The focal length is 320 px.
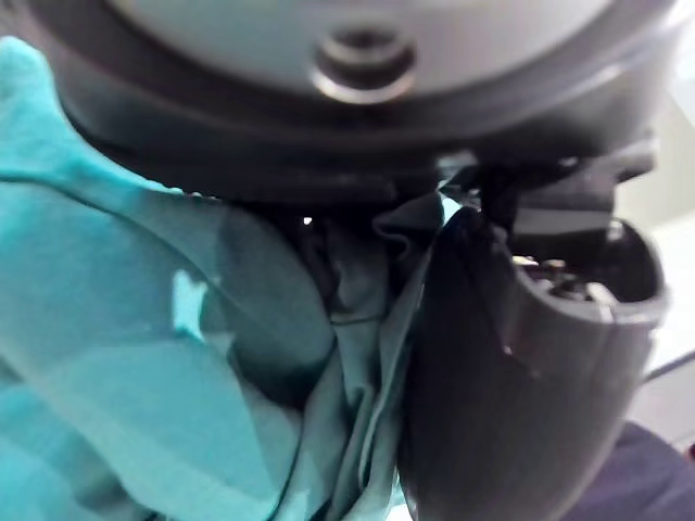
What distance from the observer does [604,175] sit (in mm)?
51

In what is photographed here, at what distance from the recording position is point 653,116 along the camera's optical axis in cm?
4.8

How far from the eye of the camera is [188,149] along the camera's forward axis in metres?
0.055

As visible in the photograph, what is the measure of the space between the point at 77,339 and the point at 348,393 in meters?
0.059

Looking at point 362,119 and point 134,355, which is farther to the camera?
point 134,355

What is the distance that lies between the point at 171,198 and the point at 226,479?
63 mm

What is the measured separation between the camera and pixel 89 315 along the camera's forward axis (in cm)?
6.9

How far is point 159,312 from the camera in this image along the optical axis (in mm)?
71

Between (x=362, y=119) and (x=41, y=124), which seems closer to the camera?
(x=362, y=119)

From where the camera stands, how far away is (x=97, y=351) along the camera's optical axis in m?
0.069

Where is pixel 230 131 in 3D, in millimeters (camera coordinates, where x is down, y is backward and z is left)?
(-23, -50, 20)

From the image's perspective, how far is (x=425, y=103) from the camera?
47 mm

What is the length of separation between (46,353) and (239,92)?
6.8cm

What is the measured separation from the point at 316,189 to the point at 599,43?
0.045 metres

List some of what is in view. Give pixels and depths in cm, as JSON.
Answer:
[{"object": "teal cloth", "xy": [130, 326], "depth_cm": 7.0}]

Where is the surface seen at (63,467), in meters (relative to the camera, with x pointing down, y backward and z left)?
(0.042, -0.071, 0.067)

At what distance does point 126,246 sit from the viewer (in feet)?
0.235
